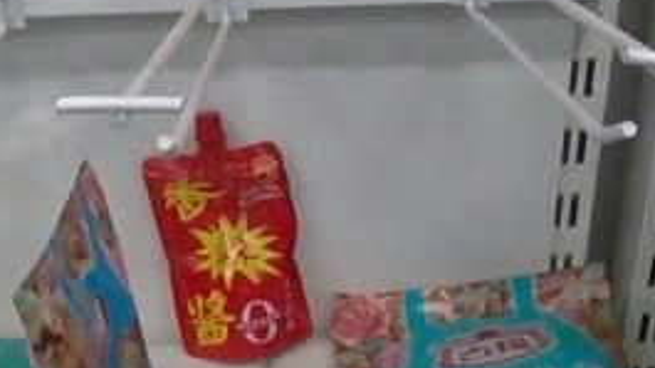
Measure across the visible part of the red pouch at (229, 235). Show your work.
True span: about 9.4 cm
Opposite edges: (163, 251), (296, 220)
Apparent span = sqrt((296 - 163)^2 + (251 - 220)^2) = 137 px
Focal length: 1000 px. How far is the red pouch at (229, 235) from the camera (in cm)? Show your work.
Distance from the camera = focal length * true span / apparent span = 1000 * 9.4 / 137 = 68.6 cm
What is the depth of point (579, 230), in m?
0.732
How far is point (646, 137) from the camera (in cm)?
70.6
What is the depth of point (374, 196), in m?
0.701
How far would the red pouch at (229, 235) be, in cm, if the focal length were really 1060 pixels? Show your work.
Distance from the camera = focal length * true span / apparent span = 1060 * 9.4 / 137 = 72.7 cm
